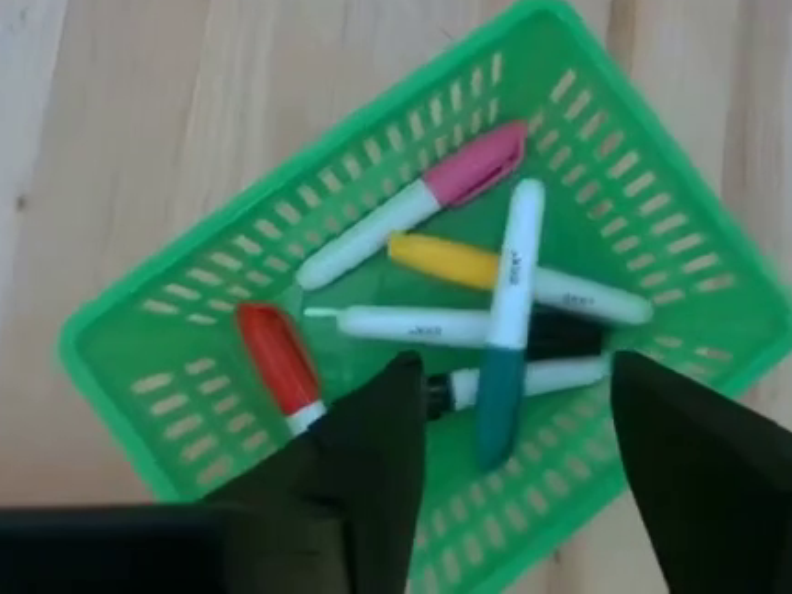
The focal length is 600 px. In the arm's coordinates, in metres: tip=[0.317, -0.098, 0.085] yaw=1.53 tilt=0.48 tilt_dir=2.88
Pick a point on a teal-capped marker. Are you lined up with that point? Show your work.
Teal-capped marker: at (502, 341)
Where the gripper would land: (465, 360)
Offset right in the image: about 0.010 m
Offset up in the image: about 0.006 m
Image right, in the arm's axes = (cos(yaw), sin(yaw)) = (cos(1.53), sin(1.53)) = (0.041, 0.999)
Image up, in the arm's axes = (-sin(yaw), cos(yaw)) = (-0.999, 0.041)
Move = offset right * image right + offset up * image up = 0.010 * (0.041, 0.999) + 0.006 * (-0.999, 0.041) = (-0.006, 0.010) m
Goal = tip + move = (0.317, -0.098) + (-0.006, 0.010) = (0.311, -0.088) m
Distance to move = sqrt((-0.006)^2 + 0.010^2) = 0.012 m
Lined up (within 0.02 m)? 0.012 < 0.02, so yes
